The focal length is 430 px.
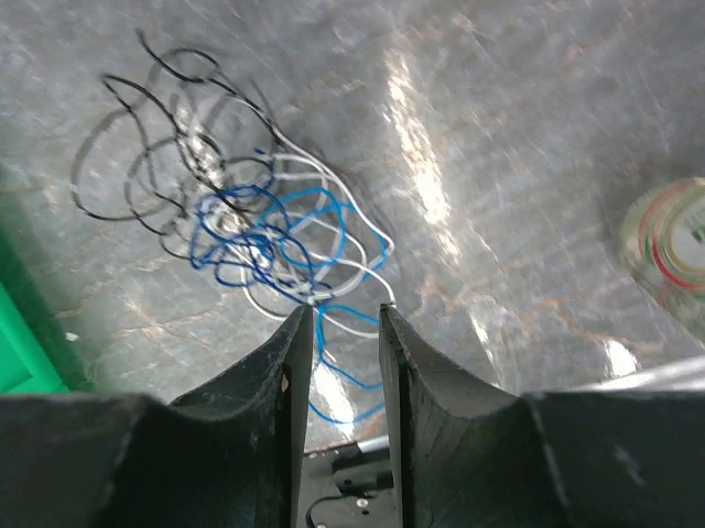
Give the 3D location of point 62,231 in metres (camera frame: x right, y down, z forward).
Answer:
(-0.157, -0.018, 0.232)

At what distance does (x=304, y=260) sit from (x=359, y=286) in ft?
0.116

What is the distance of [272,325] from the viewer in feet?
0.860

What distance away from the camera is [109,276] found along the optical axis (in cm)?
24.6

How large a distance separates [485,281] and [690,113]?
0.126 meters

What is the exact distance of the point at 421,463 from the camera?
2.50 inches

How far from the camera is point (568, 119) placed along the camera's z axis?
0.674 feet

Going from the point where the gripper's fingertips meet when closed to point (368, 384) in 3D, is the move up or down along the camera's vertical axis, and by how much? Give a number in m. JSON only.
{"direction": "down", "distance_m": 0.061}

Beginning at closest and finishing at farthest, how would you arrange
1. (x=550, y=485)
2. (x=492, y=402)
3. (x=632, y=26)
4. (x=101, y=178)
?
(x=550, y=485)
(x=492, y=402)
(x=632, y=26)
(x=101, y=178)

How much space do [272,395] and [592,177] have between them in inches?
8.23

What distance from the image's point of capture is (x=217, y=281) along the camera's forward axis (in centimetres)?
24.7

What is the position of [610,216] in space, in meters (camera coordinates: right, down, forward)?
(0.140, -0.026, 0.229)

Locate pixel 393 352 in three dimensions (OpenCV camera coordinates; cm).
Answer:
(1.0, 2.1, 10.3)

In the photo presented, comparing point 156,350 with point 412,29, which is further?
point 156,350

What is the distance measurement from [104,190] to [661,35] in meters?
0.275

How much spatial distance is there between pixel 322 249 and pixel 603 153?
15.1 centimetres

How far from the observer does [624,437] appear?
0.032 m

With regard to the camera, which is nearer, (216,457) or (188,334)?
(216,457)

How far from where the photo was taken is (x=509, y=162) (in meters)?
0.215

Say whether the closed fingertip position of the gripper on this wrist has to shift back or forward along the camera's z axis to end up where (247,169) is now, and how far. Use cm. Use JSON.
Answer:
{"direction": "forward", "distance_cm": 6.7}

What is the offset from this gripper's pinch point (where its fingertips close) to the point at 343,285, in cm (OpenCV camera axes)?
(-0.2, -0.6, 9.9)

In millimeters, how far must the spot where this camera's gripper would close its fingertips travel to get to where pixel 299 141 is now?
102

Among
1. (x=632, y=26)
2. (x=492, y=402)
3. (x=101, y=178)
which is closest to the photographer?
(x=492, y=402)

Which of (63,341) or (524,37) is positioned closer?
(524,37)

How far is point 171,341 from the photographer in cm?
26.8

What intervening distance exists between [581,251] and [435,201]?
8.9cm

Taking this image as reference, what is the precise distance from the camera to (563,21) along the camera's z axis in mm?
186
